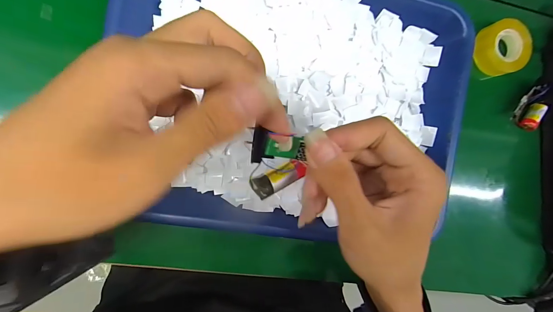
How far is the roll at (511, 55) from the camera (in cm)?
30.0
